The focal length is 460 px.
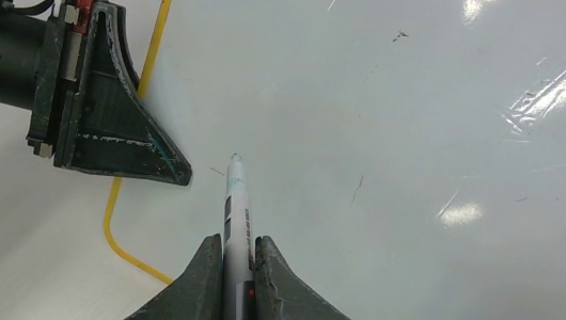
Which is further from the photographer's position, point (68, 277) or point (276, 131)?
point (68, 277)

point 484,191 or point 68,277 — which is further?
point 68,277

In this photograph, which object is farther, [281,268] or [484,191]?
[484,191]

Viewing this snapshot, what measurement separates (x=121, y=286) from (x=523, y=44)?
0.318 metres

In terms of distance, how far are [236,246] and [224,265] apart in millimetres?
11

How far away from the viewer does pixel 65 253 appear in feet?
1.192

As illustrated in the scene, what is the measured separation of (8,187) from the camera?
15.08 inches

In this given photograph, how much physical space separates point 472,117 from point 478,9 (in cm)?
5.3

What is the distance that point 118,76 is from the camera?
260 mm

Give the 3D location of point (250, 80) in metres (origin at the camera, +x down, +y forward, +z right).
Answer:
(-0.048, 0.285, -0.020)

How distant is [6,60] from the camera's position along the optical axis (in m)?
0.242

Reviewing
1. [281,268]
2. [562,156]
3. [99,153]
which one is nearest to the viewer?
[281,268]

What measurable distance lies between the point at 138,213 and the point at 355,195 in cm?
16.8

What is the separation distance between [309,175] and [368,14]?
0.098 metres

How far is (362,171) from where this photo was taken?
0.277 m

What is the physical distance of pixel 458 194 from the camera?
26.3 centimetres

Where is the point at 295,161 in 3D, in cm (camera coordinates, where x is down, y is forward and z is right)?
(0.1, 29.0, 0.7)

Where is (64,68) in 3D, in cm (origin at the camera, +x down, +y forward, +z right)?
(-5.0, 24.5, -11.9)

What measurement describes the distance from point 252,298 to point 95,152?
19.3 cm

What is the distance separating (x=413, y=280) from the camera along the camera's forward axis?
0.931ft

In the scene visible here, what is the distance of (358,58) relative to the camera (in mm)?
262

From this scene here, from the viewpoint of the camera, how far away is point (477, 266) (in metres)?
0.269

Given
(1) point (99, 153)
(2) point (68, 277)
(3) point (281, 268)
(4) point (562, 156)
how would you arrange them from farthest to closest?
(2) point (68, 277) → (1) point (99, 153) → (4) point (562, 156) → (3) point (281, 268)
